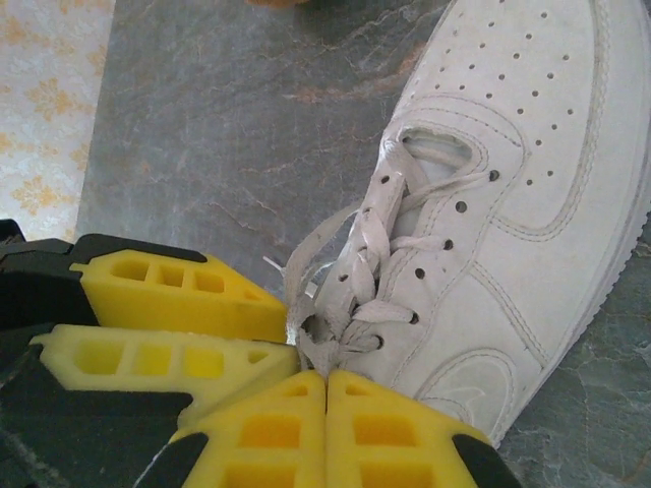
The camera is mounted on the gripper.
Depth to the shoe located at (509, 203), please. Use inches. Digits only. 5.0
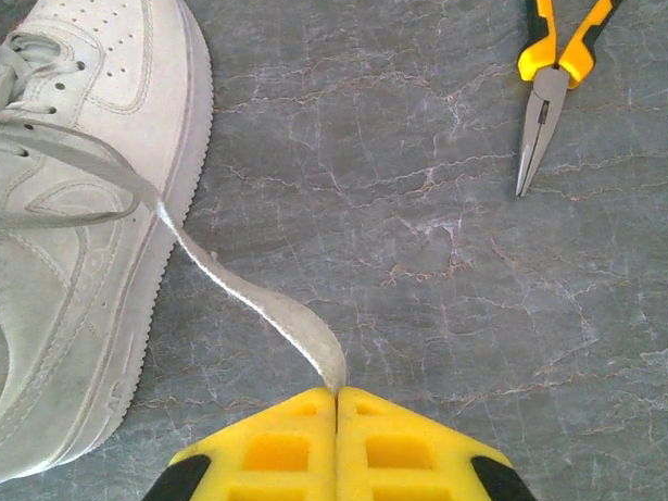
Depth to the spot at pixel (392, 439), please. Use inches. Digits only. 2.8
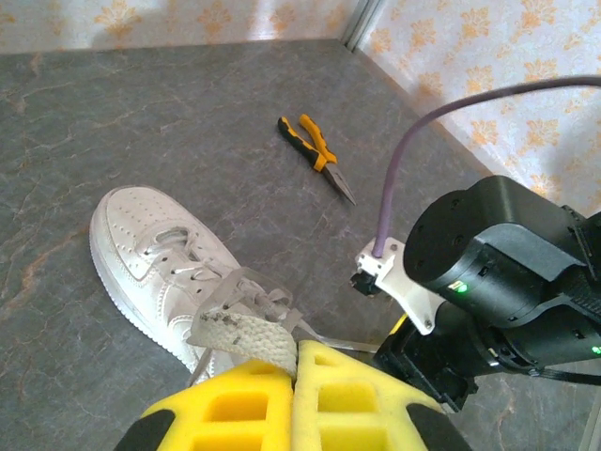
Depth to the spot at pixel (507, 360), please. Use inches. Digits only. 9.1
